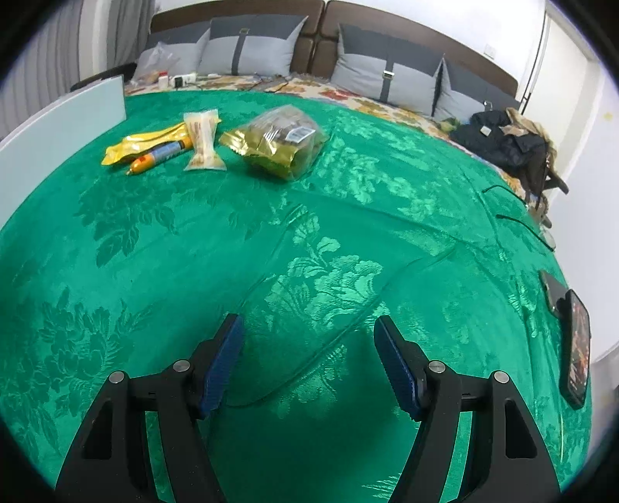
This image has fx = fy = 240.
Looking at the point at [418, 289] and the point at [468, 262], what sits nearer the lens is the point at [418, 289].
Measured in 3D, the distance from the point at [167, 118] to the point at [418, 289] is 0.448 metres.
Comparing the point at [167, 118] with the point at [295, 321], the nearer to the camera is the point at [295, 321].
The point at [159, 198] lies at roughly 0.180 metres from the camera.
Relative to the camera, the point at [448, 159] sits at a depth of 0.375 metres.
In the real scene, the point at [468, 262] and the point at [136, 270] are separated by 0.275 metres, point to point.
